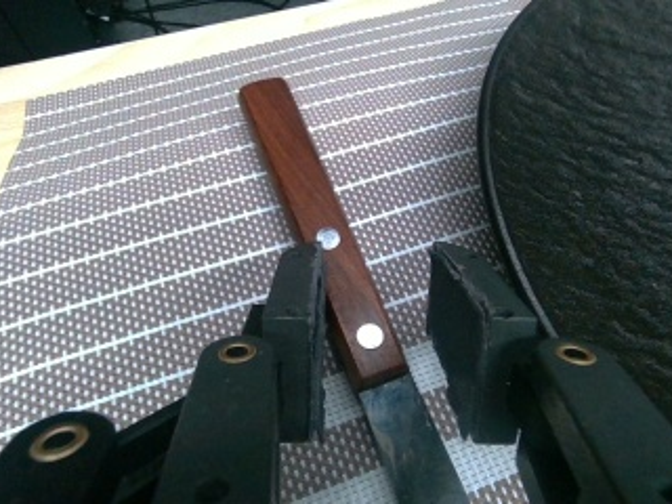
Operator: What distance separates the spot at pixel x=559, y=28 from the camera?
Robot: Somewhere near 13.5 cm.
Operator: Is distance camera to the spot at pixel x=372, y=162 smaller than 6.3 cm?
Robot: No
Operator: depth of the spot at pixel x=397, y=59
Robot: 17.3 cm, roughly.
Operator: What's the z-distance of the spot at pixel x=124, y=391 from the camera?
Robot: About 10.5 cm from the camera.
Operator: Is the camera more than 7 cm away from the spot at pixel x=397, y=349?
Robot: Yes
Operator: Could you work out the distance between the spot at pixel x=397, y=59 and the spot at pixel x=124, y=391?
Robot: I'd say 14.5 cm.
